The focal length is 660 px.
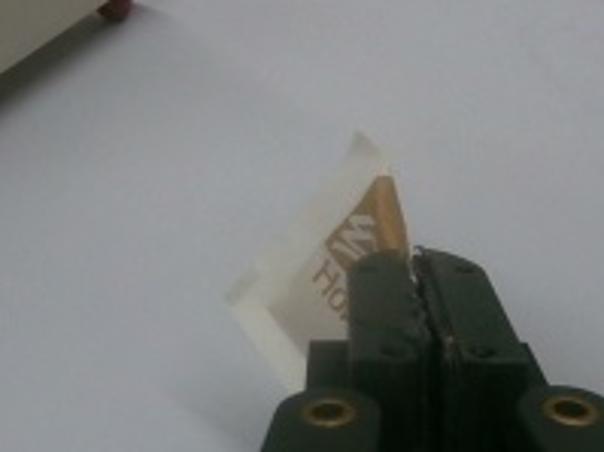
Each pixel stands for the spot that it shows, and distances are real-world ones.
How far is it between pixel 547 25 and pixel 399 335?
0.261m

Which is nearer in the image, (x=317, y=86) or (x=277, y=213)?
(x=277, y=213)

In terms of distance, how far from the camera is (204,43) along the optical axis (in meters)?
0.298

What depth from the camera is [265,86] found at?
273 mm

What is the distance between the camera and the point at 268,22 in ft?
1.013

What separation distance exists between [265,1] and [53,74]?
0.104 m

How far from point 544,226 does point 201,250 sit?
4.42 inches

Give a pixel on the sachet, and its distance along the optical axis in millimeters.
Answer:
(320, 262), 133 millimeters

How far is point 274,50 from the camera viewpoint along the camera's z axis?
0.292 meters

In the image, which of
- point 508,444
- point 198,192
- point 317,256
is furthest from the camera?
point 198,192

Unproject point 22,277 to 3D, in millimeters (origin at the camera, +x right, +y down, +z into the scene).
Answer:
(-86, 16, 208)

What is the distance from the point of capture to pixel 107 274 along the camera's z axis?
207mm

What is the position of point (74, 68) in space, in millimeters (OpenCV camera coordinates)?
(-95, -66, 288)

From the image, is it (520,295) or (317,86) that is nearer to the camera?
(520,295)

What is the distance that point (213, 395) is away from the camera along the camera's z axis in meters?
0.176

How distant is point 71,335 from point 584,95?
8.34 inches

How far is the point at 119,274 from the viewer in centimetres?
20.7

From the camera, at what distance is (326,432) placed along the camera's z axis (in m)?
0.067
